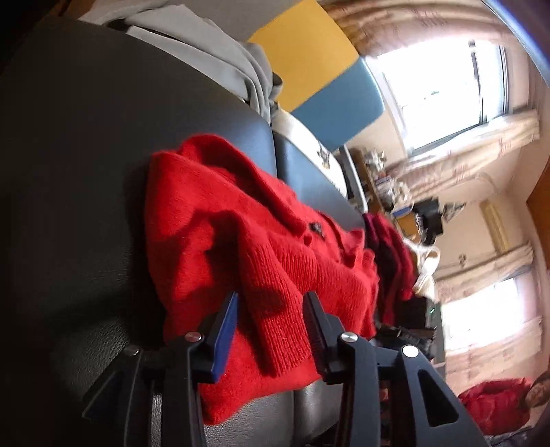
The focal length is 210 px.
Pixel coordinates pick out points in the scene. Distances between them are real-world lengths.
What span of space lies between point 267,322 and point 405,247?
0.665 metres

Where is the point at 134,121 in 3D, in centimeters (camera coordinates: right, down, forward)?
(-13.8, -11.9, 15.8)

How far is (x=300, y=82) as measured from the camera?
692 mm

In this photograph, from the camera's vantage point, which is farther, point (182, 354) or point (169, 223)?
point (169, 223)

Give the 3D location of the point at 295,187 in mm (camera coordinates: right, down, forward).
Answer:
(43, -90, 365)

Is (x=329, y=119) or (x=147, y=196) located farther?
(x=329, y=119)

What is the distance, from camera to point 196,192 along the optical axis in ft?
0.500

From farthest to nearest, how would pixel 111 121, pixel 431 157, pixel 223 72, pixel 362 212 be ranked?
pixel 431 157 > pixel 362 212 > pixel 223 72 > pixel 111 121

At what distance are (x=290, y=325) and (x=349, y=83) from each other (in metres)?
1.020

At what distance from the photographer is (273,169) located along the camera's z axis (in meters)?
0.334

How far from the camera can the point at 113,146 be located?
136 mm

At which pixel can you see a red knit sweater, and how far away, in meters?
[240, 224], 0.150 meters

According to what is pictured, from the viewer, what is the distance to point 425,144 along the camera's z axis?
137.5 cm

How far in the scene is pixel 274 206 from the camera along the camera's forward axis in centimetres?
20.7

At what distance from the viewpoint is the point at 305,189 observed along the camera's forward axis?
393 mm

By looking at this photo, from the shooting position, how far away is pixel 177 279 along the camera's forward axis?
126 mm

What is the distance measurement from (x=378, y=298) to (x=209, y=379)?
635 millimetres

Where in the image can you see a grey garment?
[206,45]

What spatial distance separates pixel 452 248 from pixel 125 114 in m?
3.518
